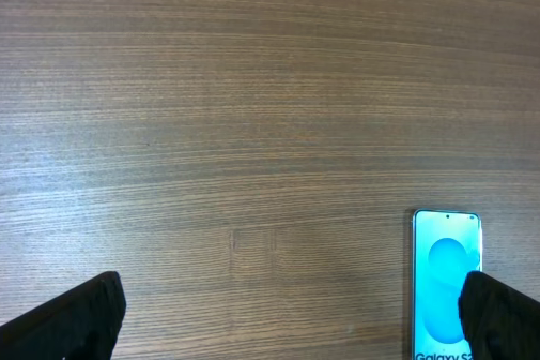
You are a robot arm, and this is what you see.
**Does the phone at (x=447, y=230) lie closer than 51 cm to the tips of the claw? Answer yes or no.**
Yes.

